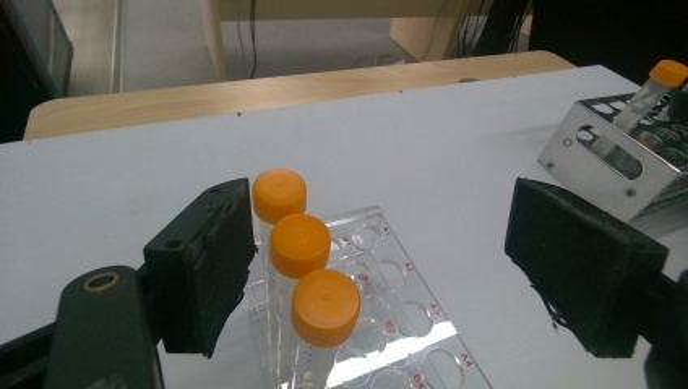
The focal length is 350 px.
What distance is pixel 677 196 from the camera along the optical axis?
0.306m

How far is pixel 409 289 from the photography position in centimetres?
17.0

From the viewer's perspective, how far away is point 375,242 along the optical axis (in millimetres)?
186

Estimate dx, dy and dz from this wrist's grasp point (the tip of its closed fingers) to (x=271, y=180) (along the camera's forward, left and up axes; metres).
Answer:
(0.025, 0.038, 0.007)

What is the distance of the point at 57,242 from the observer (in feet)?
0.787

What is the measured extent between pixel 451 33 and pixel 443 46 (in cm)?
7.3

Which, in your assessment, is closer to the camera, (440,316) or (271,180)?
(271,180)

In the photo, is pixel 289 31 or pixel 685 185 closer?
pixel 685 185

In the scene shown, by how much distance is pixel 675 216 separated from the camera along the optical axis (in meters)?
0.338

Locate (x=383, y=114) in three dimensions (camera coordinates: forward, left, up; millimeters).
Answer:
(401, -46, 92)

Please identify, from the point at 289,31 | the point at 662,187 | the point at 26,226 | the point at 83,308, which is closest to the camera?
the point at 83,308

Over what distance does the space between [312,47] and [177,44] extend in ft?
2.430

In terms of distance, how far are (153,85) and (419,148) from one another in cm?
163.7

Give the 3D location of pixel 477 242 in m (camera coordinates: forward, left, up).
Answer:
(0.286, -0.109, -0.039)

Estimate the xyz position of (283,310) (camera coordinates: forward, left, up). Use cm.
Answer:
(14.3, 2.5, -4.7)

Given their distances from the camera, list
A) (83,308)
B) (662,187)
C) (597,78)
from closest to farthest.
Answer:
1. (83,308)
2. (662,187)
3. (597,78)

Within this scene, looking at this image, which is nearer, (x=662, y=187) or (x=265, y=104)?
(x=662, y=187)

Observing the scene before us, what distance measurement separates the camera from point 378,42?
2229 millimetres

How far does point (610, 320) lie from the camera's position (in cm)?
7.0

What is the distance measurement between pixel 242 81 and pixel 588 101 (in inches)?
15.04

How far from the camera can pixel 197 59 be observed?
5.990 ft

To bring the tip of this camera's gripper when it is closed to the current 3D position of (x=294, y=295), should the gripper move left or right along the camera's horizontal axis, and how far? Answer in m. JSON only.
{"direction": "left", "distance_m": 0.024}

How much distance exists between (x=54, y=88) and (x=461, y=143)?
1.417 metres

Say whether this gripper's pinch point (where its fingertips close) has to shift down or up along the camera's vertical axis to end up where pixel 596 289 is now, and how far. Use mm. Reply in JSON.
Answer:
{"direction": "down", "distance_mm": 18}

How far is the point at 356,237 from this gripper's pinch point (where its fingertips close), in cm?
7.7

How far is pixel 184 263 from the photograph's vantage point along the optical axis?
0.065 m

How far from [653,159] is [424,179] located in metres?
0.178
